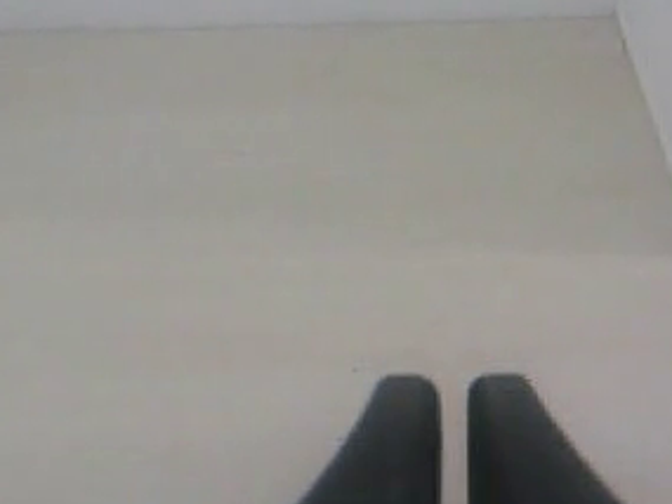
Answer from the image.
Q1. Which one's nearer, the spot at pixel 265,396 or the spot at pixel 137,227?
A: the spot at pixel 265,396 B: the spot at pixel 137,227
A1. A

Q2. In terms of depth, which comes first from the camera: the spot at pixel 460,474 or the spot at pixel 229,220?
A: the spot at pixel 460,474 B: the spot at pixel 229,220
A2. A

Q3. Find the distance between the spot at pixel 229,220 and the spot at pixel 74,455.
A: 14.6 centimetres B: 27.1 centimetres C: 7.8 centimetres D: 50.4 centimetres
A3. A

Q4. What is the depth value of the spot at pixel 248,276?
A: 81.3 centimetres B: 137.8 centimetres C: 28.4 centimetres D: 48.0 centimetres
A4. D

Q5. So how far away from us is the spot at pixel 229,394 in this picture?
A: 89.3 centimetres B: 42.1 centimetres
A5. B

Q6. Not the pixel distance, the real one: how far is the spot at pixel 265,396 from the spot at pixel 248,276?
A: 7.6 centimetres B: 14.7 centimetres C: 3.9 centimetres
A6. A

